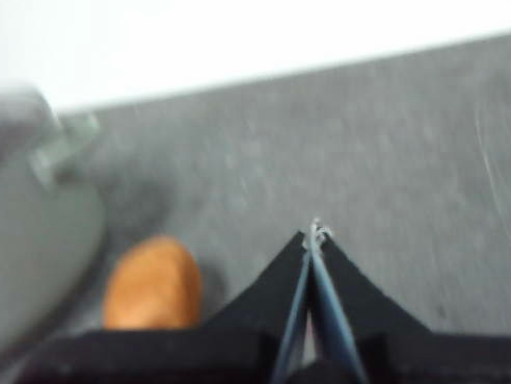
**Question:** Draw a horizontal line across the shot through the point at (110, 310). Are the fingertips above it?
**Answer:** Yes.

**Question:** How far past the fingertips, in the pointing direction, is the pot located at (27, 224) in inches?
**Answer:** Roughly 6.7 inches.

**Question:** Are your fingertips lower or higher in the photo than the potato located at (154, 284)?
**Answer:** Higher.

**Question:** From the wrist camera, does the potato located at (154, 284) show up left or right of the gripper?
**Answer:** Left.

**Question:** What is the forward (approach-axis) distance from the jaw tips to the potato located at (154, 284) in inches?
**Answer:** Roughly 5.2 inches.

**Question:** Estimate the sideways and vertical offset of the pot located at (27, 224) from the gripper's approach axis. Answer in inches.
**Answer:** Left by 7.9 inches, then down by 3.7 inches.

